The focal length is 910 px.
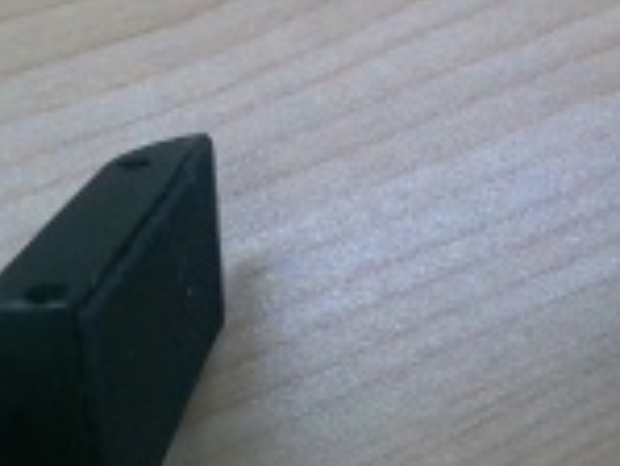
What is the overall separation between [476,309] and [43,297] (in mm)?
59

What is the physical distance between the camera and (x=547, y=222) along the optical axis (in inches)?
4.54

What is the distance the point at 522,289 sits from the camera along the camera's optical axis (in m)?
0.11

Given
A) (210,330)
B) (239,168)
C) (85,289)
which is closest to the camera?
(85,289)

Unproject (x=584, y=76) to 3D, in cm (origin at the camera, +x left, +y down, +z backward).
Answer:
(-3.9, -2.2, -12.3)

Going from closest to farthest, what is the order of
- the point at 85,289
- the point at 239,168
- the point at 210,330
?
the point at 85,289, the point at 210,330, the point at 239,168

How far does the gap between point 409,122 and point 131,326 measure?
6.0cm

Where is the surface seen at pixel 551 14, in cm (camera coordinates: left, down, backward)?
(-3.5, -3.2, -12.8)

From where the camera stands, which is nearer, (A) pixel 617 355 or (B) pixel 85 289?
(B) pixel 85 289

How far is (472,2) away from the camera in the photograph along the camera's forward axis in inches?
5.10

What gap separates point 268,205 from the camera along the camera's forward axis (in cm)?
12.0

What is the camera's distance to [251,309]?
0.11 metres

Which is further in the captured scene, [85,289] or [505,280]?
[505,280]

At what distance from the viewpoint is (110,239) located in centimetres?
7.5

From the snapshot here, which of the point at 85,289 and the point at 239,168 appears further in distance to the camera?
the point at 239,168

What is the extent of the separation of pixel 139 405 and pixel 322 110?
0.194 feet

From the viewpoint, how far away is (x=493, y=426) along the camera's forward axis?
10.6 centimetres

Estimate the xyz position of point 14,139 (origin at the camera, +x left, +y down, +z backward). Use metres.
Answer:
(0.039, -0.013, -0.127)

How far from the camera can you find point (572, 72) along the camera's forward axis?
0.12 meters

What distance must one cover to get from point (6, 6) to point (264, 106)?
42mm

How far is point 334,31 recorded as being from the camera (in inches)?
5.10

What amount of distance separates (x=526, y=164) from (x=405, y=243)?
0.02 meters
